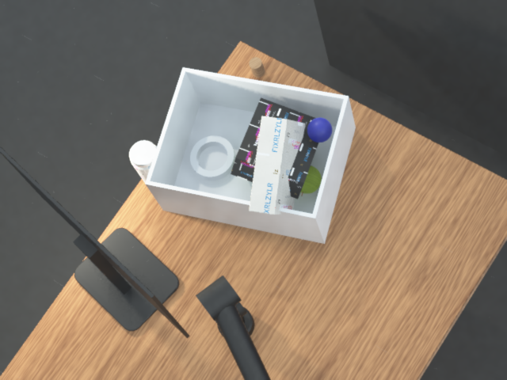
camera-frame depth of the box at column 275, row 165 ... 2.53 m
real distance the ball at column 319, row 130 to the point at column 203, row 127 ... 0.36 m
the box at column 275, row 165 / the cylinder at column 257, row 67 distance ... 0.41 m
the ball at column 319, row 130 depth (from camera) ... 2.64 m
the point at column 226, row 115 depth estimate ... 2.87 m
